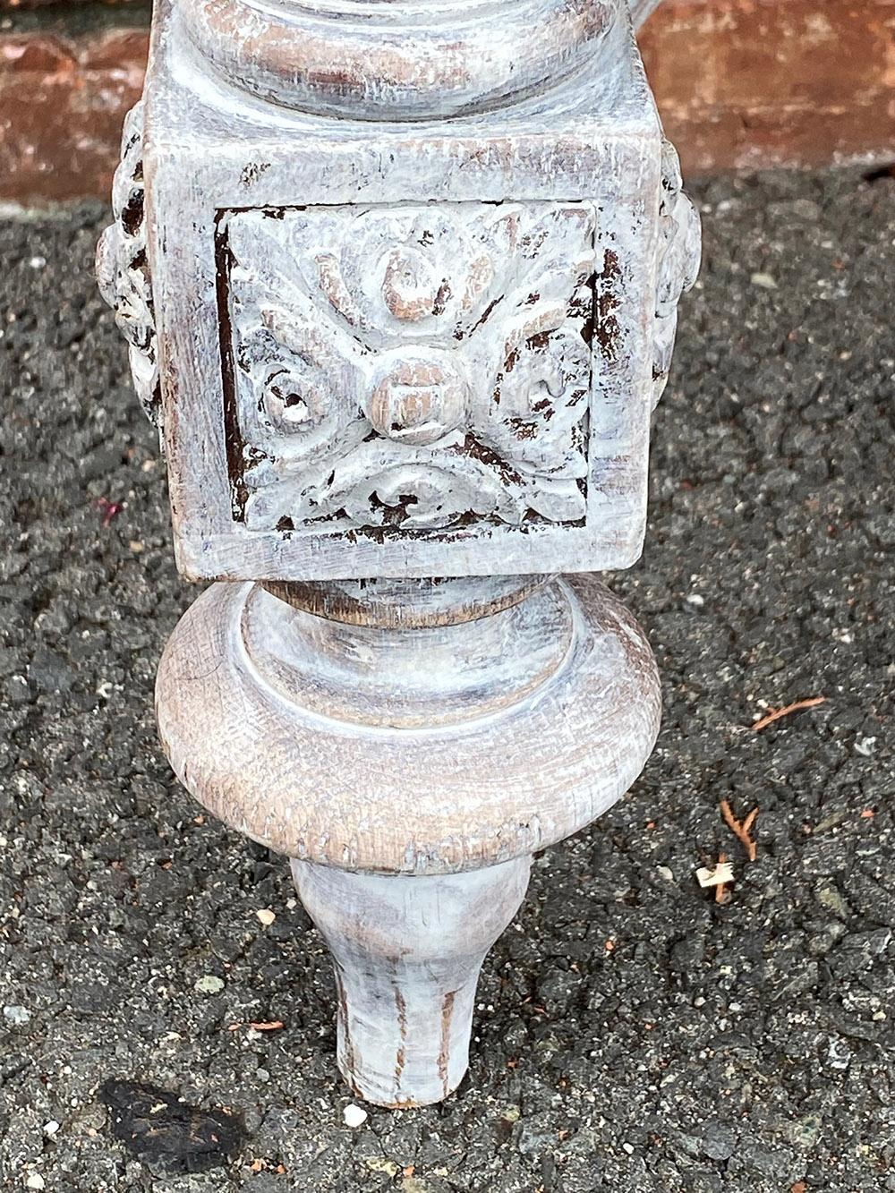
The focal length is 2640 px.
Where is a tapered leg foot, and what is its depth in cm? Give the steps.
Position in the image: (407, 969)
Endpoints: (390, 1105), (419, 878)
Size in pixels = √((419 − 390)² + (1105 − 878)²) = 229 px
Actual size ≈ 4.2 cm
Distance from the camera = focal length × actual size ÷ size in pixels = 2640 × 4.2 ÷ 229 = 48.4 cm
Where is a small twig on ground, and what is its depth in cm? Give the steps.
Position in the image: (788, 711)
Endpoints: (750, 728), (825, 695)
Size in pixels = √((825 − 750)² + (728 − 695)²) = 82 px
Actual size ≈ 1.9 cm
Distance from the camera = focal length × actual size ÷ size in pixels = 2640 × 1.9 ÷ 82 = 61.2 cm
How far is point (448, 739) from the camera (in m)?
0.45
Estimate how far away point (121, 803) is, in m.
0.58
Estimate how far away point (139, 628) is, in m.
0.62
